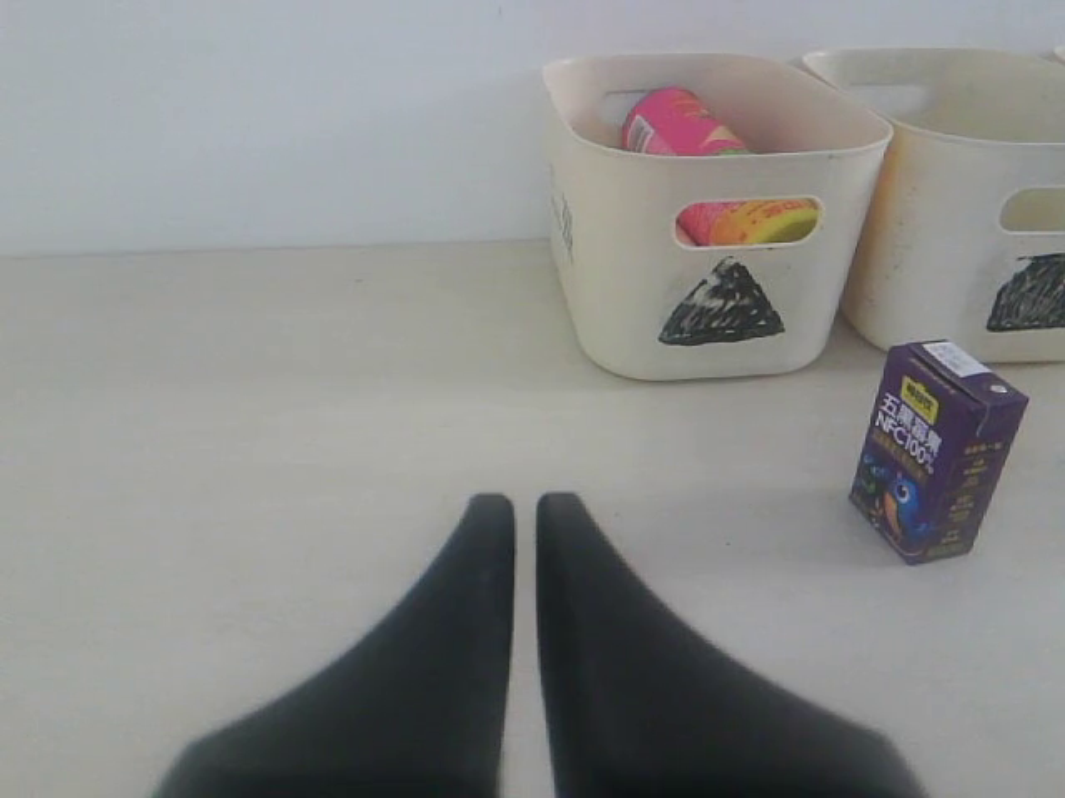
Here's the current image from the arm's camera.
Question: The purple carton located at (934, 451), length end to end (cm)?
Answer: 9 centimeters

